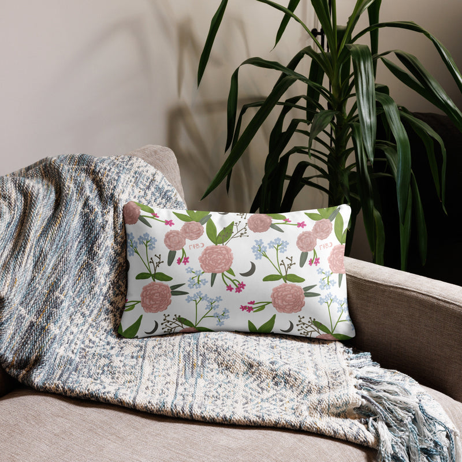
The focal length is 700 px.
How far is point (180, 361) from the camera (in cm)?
152.7
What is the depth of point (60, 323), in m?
1.533
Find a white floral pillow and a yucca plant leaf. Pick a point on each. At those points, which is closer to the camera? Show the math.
White floral pillow: pixel (236, 272), depth ≈ 162.1 cm
Yucca plant leaf: pixel (401, 151), depth ≈ 178.9 cm
Compare the depths: 162.1 < 178.9
Closer: white floral pillow
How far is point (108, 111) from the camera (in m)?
2.118
